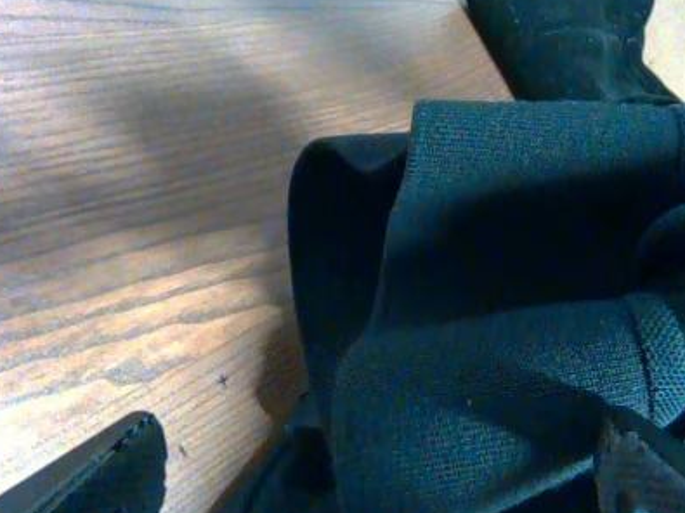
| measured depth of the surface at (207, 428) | 28.0 centimetres. |
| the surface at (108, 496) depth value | 8.0 centimetres. |
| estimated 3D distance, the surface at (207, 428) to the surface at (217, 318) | 5.6 centimetres. |
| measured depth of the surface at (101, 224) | 28.5 centimetres. |
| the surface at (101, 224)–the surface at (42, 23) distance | 11.8 centimetres. |
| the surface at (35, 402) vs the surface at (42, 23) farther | The surface at (42, 23). |
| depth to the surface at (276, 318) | 32.3 centimetres. |
